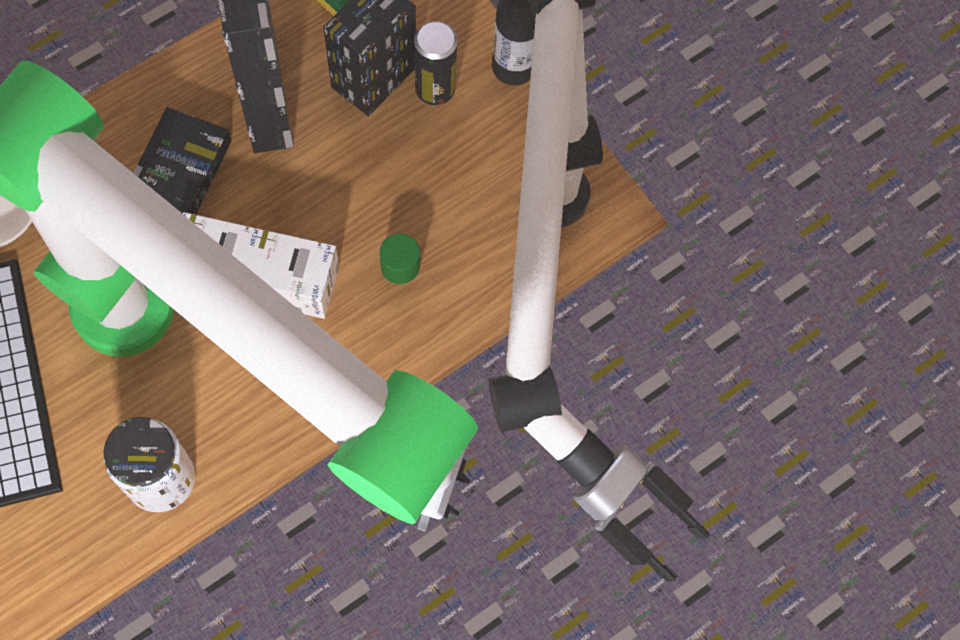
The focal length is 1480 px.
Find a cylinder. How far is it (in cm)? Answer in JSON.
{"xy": [400, 258], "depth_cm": 181.8}
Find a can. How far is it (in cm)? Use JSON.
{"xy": [435, 63], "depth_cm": 182.8}
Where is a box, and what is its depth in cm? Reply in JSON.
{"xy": [370, 50], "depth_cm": 178.6}
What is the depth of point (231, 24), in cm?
162.3
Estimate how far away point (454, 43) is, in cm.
182.2
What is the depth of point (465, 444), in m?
1.32
